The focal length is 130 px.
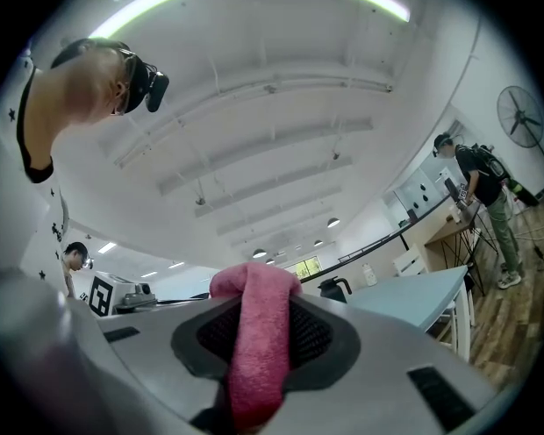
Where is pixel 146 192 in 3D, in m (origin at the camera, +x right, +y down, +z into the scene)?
(-2.558, -0.548, 2.086)

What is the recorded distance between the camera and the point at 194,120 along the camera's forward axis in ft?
5.284

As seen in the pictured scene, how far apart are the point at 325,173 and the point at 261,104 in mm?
3158

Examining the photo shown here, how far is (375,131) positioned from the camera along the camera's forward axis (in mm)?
2822

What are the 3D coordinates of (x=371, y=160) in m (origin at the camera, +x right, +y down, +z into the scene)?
(3.102, -1.793, 3.439)

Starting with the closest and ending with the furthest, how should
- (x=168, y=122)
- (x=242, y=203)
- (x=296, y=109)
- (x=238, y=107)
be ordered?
1. (x=168, y=122)
2. (x=238, y=107)
3. (x=296, y=109)
4. (x=242, y=203)

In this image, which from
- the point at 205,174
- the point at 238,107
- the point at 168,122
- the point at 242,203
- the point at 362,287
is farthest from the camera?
the point at 242,203

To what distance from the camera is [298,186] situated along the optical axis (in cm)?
450.3

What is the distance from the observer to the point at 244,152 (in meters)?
2.647

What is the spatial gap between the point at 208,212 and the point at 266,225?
8.664 ft

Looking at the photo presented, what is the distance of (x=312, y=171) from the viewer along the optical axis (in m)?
4.021

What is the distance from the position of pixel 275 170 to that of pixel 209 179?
179.0 cm

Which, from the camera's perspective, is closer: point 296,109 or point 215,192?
point 296,109

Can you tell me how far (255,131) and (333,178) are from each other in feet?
11.806

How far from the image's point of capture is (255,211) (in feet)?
16.334

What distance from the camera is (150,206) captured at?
7.092 feet

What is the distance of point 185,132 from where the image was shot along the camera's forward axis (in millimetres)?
1802

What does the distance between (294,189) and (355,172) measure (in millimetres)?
2399

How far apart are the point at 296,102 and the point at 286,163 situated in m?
1.618

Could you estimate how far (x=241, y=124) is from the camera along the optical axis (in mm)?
2125

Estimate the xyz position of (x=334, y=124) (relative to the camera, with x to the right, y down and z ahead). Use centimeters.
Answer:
(152.3, -225.7, 270.9)

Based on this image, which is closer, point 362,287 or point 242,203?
point 362,287

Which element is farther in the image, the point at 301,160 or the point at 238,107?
the point at 301,160
